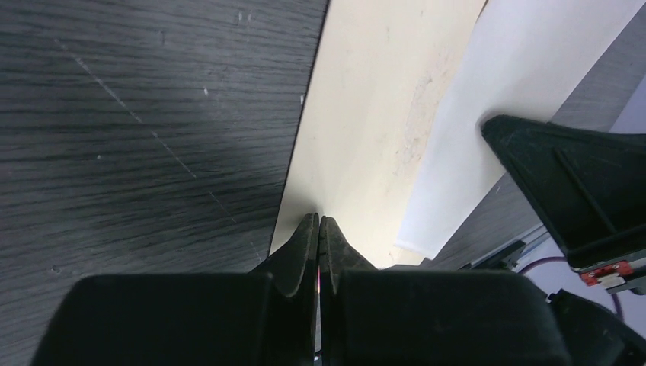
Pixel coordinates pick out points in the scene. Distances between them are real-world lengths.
The point at (247, 146) and the point at (309, 71): distance?
The distance is about 34 mm.

What distance is the point at (372, 259) from the camera at?
The depth is 203 mm.

Figure out whether the point at (61, 258) or the point at (309, 71) is nearer the camera.
Closer: the point at (61, 258)

Give the depth of the point at (238, 270) relative to the camera.
138 mm or so.

